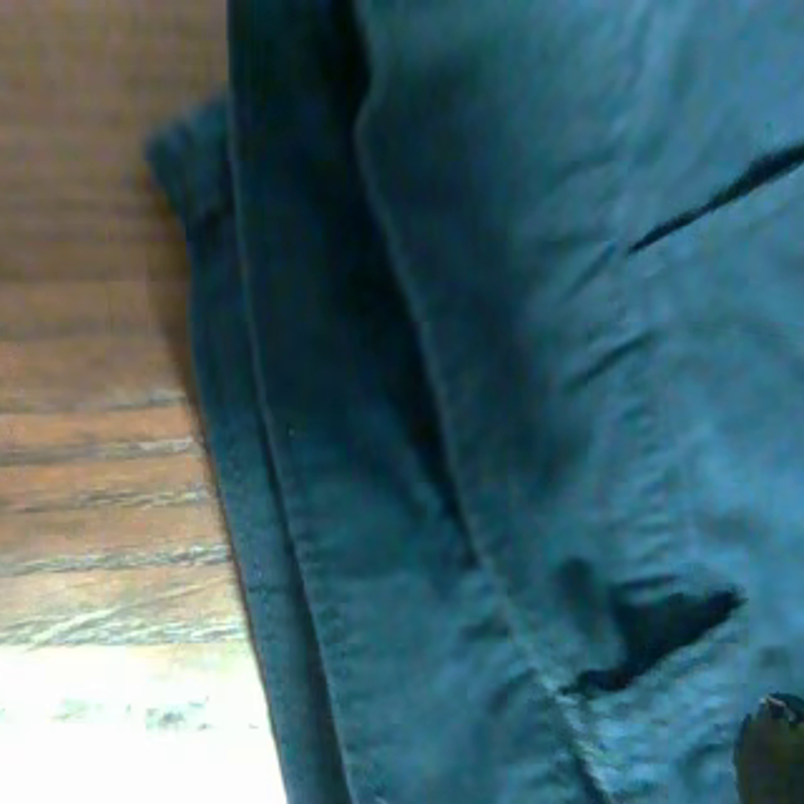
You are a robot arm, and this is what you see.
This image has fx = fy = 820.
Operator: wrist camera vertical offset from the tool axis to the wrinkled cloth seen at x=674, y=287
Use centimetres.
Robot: 2.7 up
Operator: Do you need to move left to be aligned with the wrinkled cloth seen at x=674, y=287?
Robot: Nope
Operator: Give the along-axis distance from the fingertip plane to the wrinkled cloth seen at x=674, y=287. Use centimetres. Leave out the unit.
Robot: 10.5
